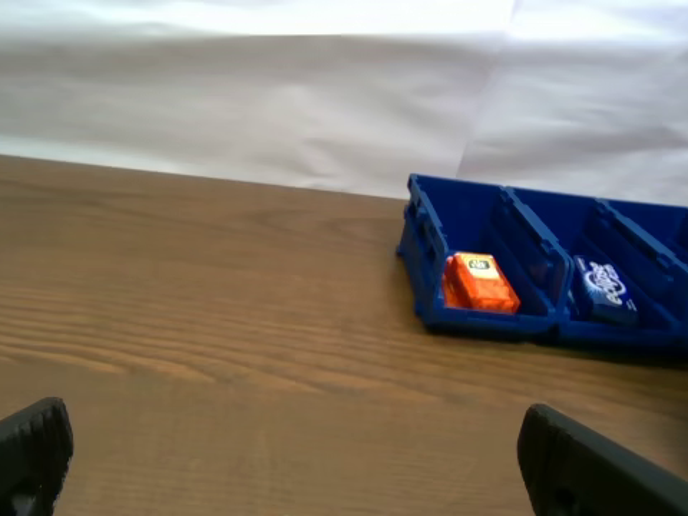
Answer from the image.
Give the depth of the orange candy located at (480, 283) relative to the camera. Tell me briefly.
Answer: Roughly 0.375 m from the viewpoint.
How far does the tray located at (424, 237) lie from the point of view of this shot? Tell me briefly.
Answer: Maybe 0.409 m.
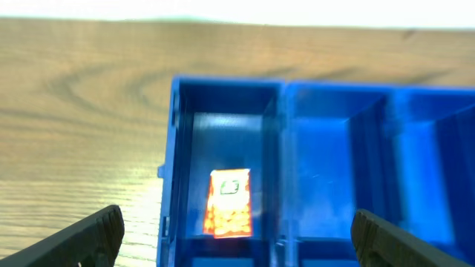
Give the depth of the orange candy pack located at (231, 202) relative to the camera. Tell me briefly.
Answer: Roughly 0.215 m from the viewpoint.
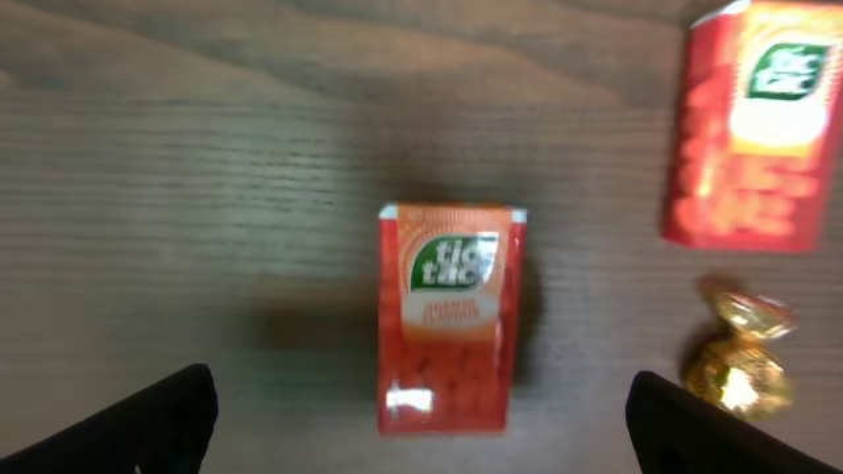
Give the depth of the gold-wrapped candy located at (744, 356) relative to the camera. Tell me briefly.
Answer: Roughly 0.125 m from the viewpoint.
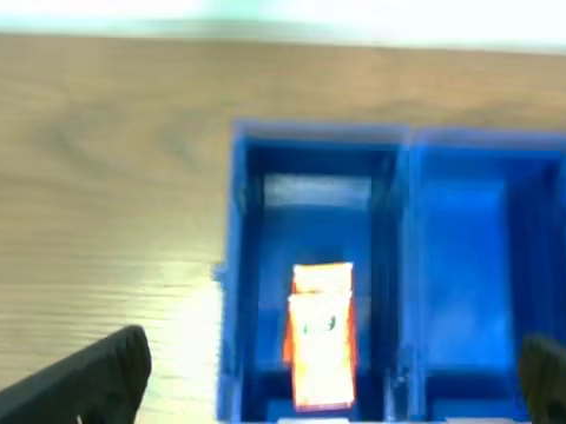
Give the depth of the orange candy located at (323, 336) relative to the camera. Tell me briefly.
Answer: Roughly 0.220 m from the viewpoint.
